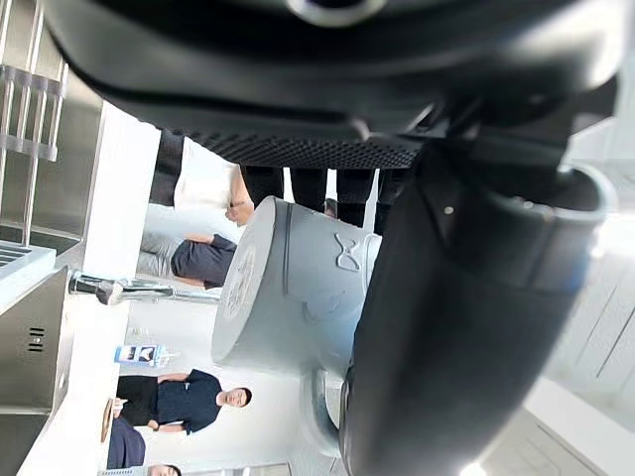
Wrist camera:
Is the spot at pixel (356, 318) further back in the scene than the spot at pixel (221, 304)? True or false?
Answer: false
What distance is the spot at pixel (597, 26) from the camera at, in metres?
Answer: 0.037 m
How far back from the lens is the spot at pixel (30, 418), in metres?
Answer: 0.480 m
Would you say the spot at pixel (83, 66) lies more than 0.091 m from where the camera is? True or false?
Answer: false
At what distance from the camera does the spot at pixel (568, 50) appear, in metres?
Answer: 0.038 m
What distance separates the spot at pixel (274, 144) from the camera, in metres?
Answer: 0.076 m
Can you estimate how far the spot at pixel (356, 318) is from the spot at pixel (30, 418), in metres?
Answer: 0.693 m
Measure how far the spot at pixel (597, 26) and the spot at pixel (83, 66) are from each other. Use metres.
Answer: 0.074 m
